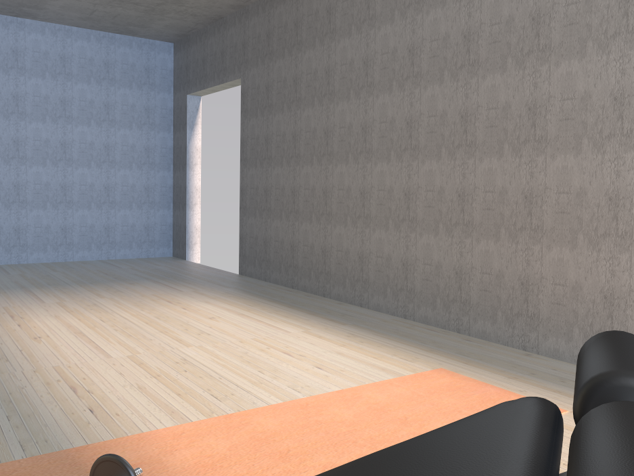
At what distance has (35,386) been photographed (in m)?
2.70

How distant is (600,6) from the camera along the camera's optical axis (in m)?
3.02

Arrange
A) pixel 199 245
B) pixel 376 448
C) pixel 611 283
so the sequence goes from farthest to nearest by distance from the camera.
pixel 199 245
pixel 611 283
pixel 376 448

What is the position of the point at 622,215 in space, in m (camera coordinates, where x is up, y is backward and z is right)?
(0.11, -2.96, 1.52)

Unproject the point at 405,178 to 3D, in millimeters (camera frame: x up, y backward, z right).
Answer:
(422, -4238, 628)

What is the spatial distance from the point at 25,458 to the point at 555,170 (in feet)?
9.23

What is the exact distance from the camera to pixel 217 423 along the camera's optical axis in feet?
7.57

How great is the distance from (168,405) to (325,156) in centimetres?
296

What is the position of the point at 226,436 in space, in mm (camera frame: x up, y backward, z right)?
(-719, -2190, -329)

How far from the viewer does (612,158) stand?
2997mm

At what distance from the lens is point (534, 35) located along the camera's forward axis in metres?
3.35

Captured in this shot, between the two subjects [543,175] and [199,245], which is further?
[199,245]

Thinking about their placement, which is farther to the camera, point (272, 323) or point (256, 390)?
point (272, 323)

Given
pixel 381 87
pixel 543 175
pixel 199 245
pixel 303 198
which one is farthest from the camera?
pixel 199 245

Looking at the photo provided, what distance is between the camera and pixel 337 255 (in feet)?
16.2

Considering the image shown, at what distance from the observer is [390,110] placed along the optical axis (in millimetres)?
4347

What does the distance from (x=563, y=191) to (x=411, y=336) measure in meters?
1.26

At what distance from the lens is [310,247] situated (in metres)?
5.26

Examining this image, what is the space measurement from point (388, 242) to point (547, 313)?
138 cm

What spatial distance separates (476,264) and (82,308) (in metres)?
2.84

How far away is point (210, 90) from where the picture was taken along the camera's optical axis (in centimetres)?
704

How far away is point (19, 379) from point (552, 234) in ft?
9.17

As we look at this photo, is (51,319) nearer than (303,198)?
Yes
